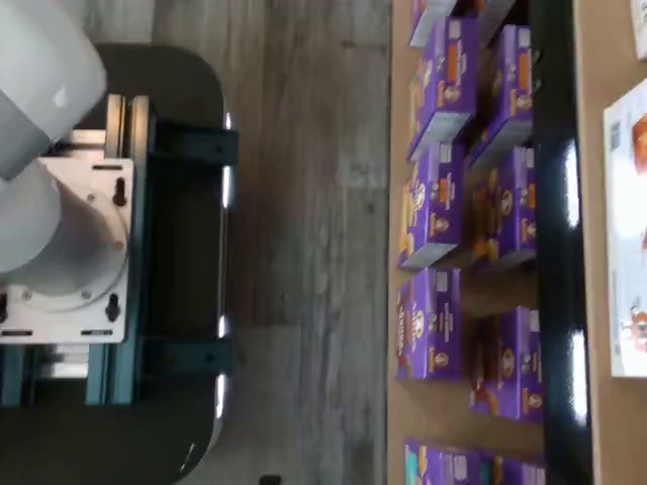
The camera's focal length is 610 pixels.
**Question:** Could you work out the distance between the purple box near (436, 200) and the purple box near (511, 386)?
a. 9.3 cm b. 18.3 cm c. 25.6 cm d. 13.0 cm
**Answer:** c.

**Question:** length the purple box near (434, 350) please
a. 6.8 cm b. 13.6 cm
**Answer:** b.

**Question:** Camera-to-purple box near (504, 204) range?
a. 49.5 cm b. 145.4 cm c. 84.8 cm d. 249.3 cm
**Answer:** c.

